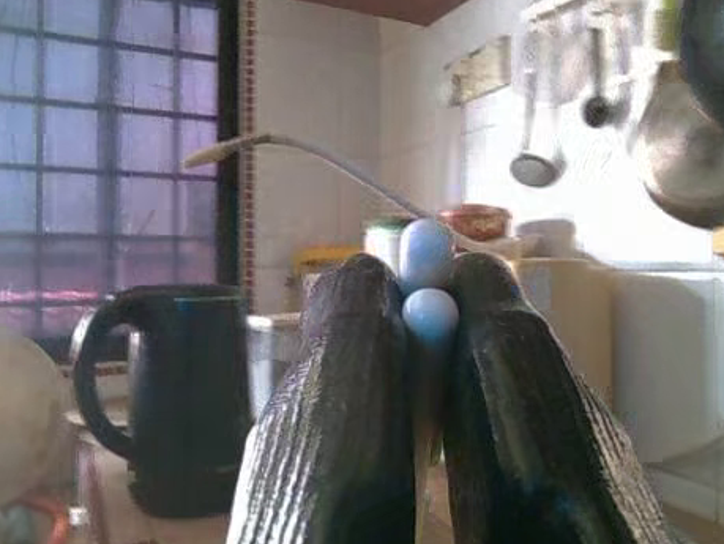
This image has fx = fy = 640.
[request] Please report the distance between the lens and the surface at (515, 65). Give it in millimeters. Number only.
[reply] 963
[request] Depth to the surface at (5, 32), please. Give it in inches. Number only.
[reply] 46.3
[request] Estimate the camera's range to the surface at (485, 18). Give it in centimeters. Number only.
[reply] 103.3
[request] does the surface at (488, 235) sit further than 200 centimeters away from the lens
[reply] no
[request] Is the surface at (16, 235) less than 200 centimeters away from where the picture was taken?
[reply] yes
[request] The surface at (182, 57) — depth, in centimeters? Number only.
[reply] 130.3
